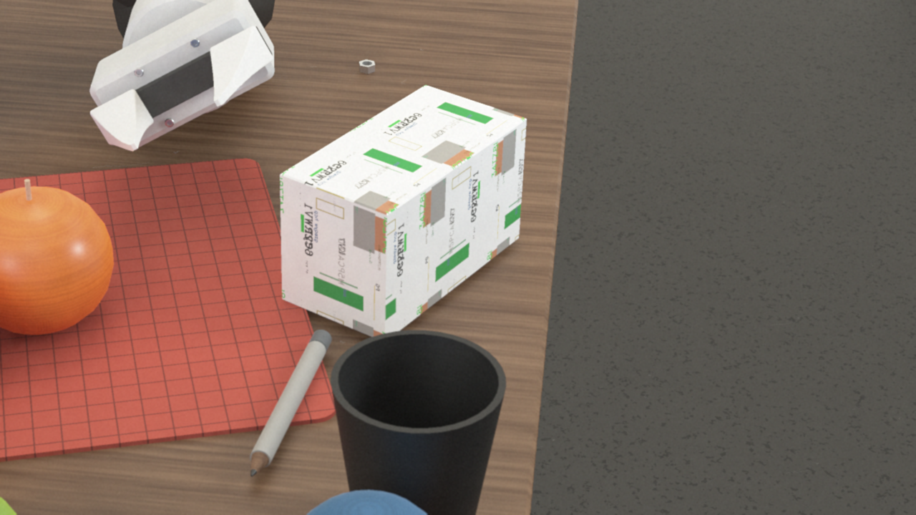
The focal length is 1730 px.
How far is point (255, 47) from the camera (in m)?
0.903
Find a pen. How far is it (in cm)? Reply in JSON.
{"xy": [289, 401], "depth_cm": 78.9}
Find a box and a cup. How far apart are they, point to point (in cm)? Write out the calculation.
Box: at (401, 209), depth: about 81.8 cm
Cup: at (418, 398), depth: about 73.6 cm
Gap across the image: about 8.3 cm
Depth gap = 81.8 - 73.6 = 8.2 cm
Total distance = sqrt(gap across the image^2 + depth gap^2) = sqrt(8.3^2 + 8.2^2) = 11.7 cm
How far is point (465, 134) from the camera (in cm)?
87.9
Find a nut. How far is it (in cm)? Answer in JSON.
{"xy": [366, 66], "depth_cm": 110.6}
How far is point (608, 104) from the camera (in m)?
2.556
